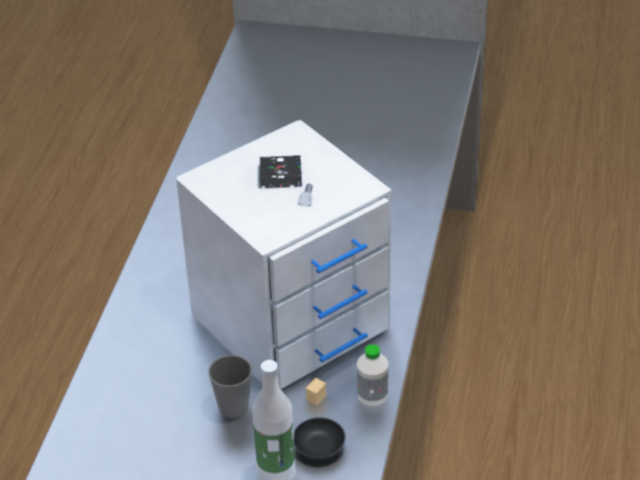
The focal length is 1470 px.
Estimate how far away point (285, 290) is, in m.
2.930
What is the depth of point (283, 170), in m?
3.003
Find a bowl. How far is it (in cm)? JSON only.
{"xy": [319, 438], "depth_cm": 299.7}
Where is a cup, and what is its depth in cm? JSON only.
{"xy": [231, 384], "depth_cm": 307.7}
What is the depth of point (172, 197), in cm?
360.5
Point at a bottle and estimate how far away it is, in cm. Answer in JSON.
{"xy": [372, 377], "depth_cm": 301.0}
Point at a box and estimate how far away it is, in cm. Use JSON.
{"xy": [280, 171], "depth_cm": 300.1}
